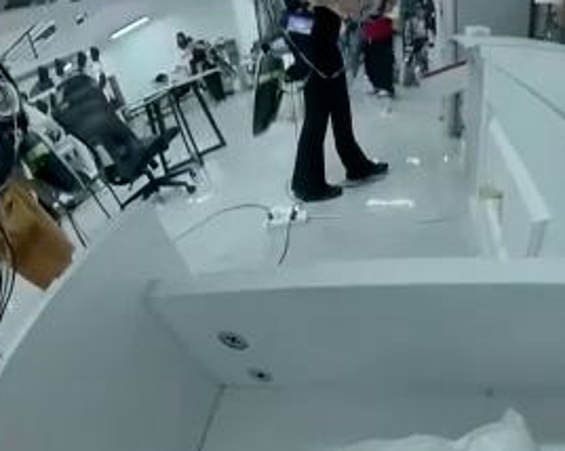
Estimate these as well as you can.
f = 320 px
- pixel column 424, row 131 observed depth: 2.4 m.
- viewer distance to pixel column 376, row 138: 2.5 m.
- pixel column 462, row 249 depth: 1.2 m.
